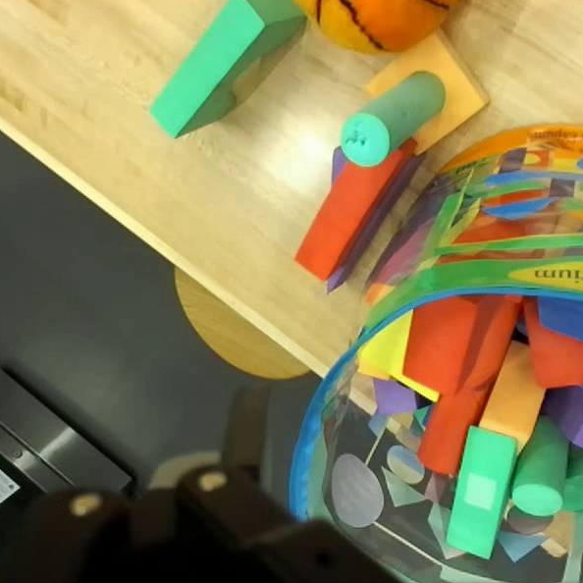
Input: In the picture, is moving to the Imaginarium block bag near (531,196) from the centre a move away from or towards the left edge?
Output: Away from.
Input: Which way in the image would the green rectangular block near (487,463) need to slide to cover the orange block near (360,184), left or right?
Output: Left.
Input: Would nudging the green rectangular block near (487,463) leftward in the camera's view give it more room from the orange block near (360,184)?
Output: No.
